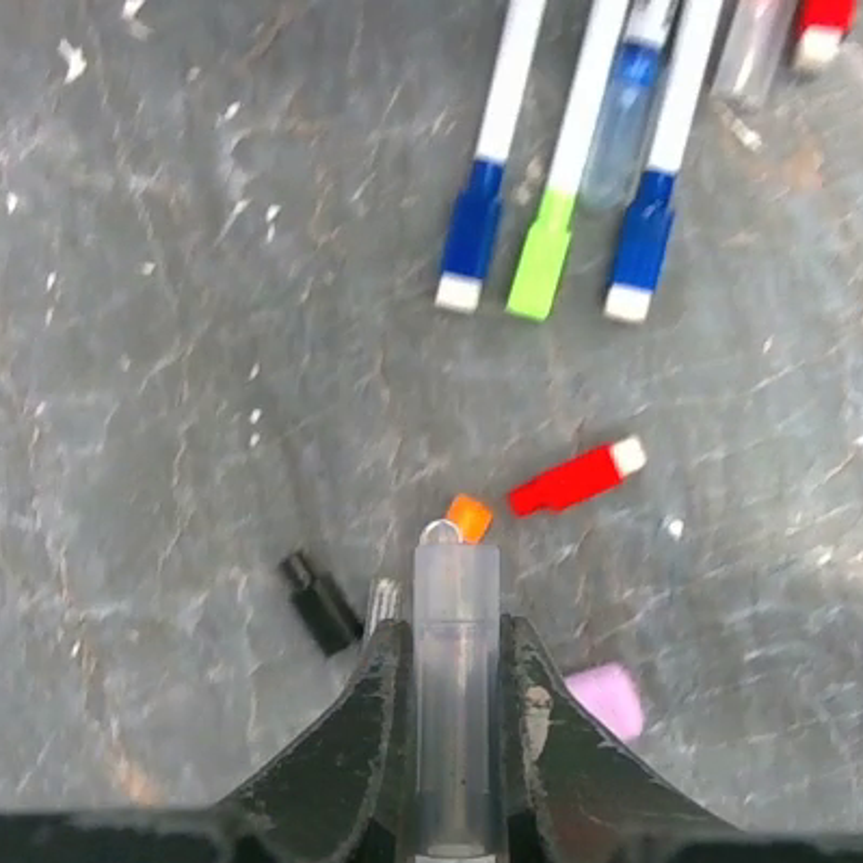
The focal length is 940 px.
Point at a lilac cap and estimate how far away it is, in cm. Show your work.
Location: (608, 686)
Endpoints: (587, 670), (640, 724)
Size in the image = √((640 − 587)² + (724 − 670)²) = 76 px
Real size ≈ 2.2 cm
Distance from the camera = focal length × real size / size in the image = 940 × 2.2 / 76 = 27.2 cm
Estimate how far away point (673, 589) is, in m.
0.281
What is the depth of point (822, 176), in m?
0.256
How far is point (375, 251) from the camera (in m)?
0.275
